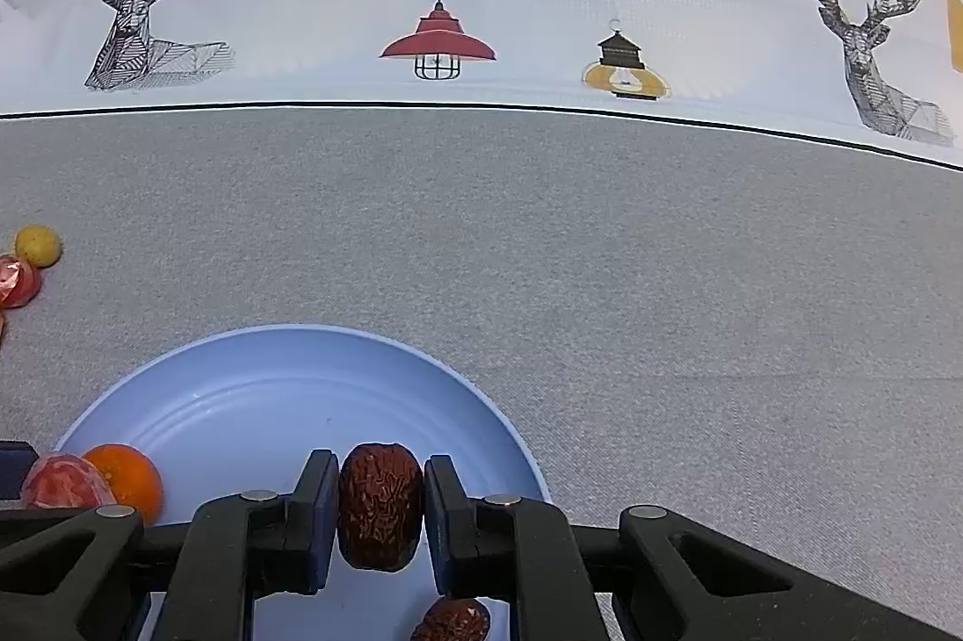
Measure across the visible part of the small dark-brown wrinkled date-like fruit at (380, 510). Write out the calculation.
Physical size ≈ 2.6 cm
Edge pixels: (380, 444), (380, 570)
Size in pixels = 570 − 444 = 126 px
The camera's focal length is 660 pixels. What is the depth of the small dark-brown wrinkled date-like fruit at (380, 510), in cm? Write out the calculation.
Distance = focal length × physical size / size in pixels = 660 × 2.6 / 126 = 13.6 cm
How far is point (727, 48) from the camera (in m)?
0.44
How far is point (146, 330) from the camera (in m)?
0.31
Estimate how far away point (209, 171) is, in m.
0.39
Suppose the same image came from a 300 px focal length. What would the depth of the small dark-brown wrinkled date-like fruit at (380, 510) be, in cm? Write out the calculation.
Distance = focal length × physical size / size in pixels = 300 × 2.6 / 126 = 6.2 cm
